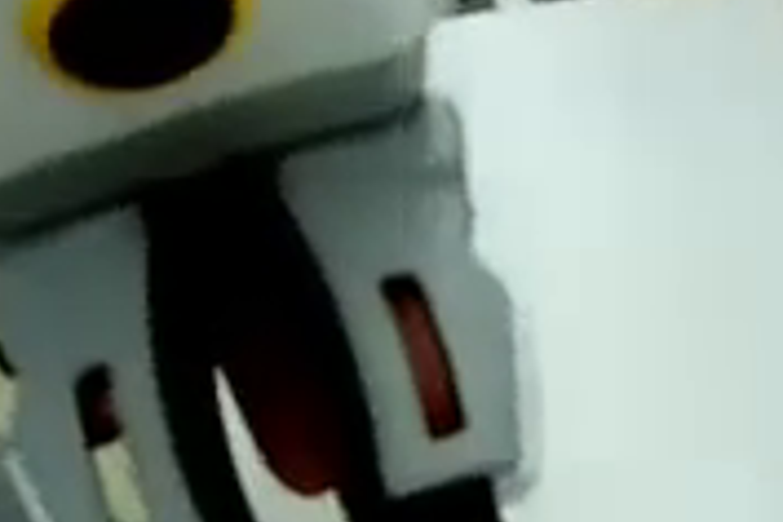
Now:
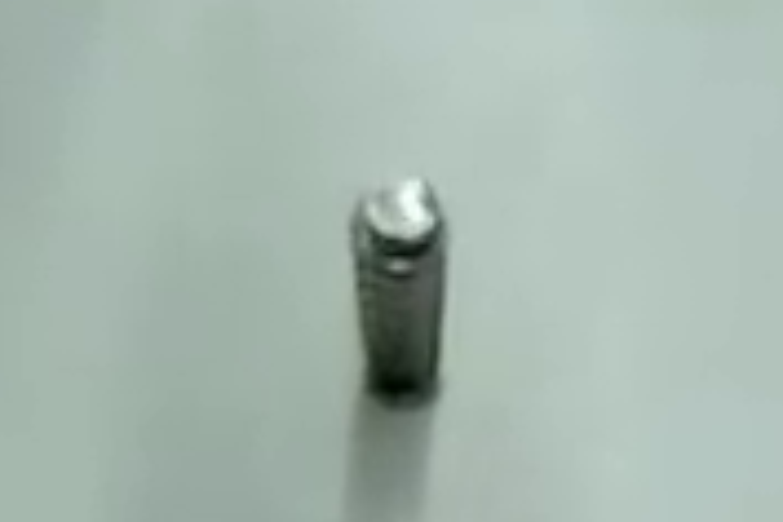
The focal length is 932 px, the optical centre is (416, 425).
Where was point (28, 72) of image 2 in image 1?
[526, 464]
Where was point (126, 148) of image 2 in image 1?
[631, 509]
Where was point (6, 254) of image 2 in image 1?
out of view
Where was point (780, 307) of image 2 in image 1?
out of view
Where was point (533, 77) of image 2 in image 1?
out of view
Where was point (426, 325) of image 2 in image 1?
out of view
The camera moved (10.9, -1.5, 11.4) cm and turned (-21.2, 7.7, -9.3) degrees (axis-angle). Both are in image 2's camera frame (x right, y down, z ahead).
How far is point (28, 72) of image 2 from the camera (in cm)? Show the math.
In image 1: (526, 464)
Lens distortion: too large to triangulate
Estimated depth ≈ 22.8 cm
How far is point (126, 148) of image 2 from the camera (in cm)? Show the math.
In image 1: (631, 509)
Lens distortion: too large to triangulate
Estimated depth ≈ 21.6 cm
